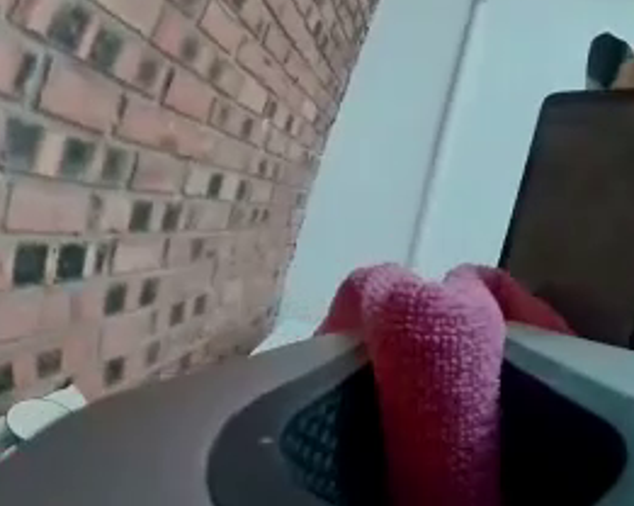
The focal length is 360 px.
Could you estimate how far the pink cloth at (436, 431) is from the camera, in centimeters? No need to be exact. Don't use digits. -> eight centimetres
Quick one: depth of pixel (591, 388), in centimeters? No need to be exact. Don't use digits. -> six centimetres
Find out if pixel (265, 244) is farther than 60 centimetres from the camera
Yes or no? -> yes
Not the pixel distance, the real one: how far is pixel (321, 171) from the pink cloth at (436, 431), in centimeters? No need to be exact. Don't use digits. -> one hundred twenty-three centimetres
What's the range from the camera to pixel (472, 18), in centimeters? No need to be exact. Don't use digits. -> one hundred five centimetres
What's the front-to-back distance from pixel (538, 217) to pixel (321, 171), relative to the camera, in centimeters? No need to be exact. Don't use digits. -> one hundred sixteen centimetres
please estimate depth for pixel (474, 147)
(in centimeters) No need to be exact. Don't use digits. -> one hundred eleven centimetres
